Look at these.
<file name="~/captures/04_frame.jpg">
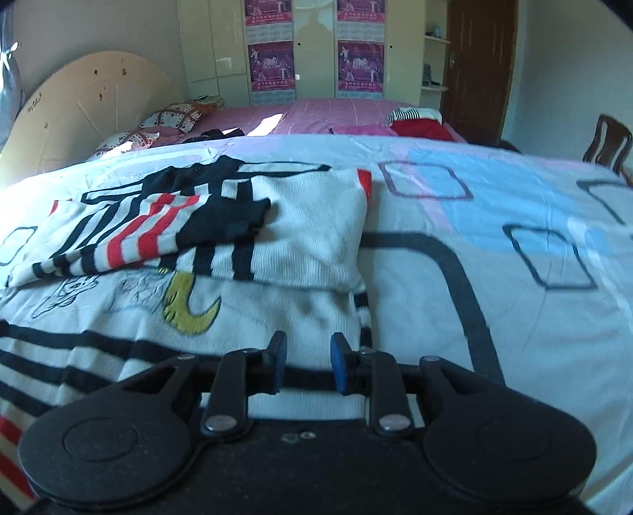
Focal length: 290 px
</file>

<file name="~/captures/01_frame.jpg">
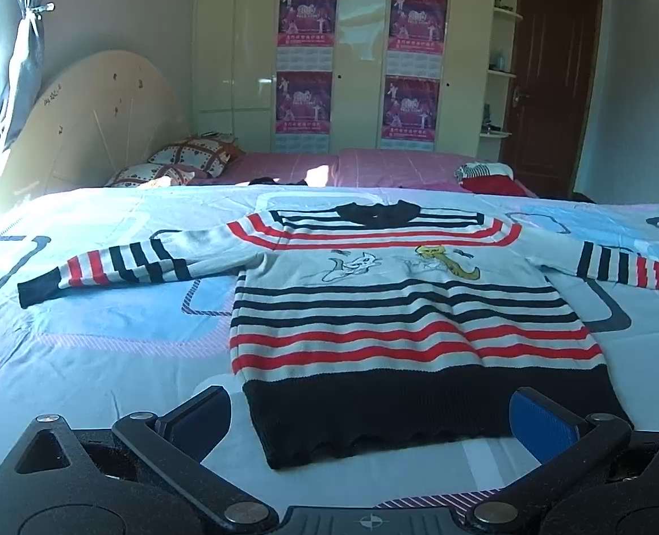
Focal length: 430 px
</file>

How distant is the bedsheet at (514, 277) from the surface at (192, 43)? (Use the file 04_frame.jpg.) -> Approximately 2.831 m
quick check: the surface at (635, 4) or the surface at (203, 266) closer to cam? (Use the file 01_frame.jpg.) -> The surface at (203, 266)
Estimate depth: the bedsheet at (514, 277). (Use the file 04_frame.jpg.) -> Approximately 0.224 m
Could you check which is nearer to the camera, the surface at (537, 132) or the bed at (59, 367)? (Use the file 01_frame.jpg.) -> The bed at (59, 367)
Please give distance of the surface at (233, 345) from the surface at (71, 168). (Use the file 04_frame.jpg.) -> Approximately 0.703 m
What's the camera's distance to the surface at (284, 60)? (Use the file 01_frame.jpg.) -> Approximately 2.670 m
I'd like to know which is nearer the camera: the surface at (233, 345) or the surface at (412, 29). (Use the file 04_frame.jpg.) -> The surface at (233, 345)
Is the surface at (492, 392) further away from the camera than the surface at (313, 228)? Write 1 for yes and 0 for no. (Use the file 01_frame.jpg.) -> 0
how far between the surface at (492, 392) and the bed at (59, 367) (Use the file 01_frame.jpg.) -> Approximately 0.445 m
